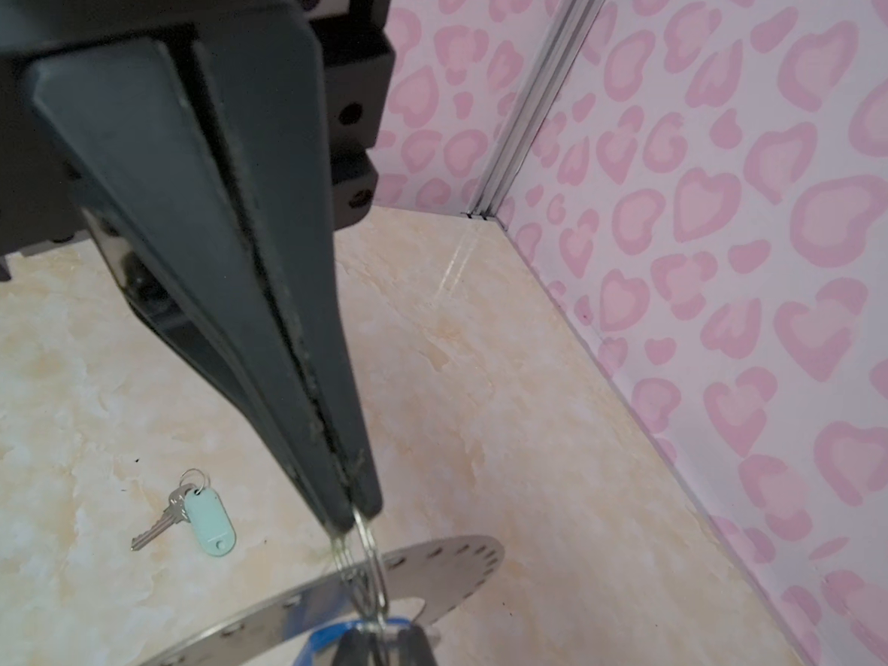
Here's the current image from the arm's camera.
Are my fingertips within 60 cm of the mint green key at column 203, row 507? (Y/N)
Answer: Y
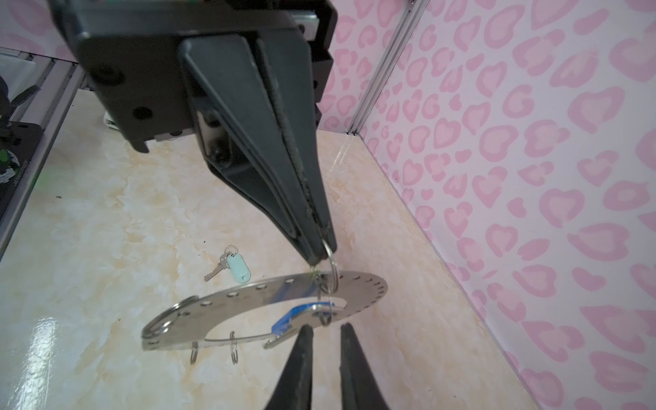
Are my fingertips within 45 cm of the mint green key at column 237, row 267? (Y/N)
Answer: Y
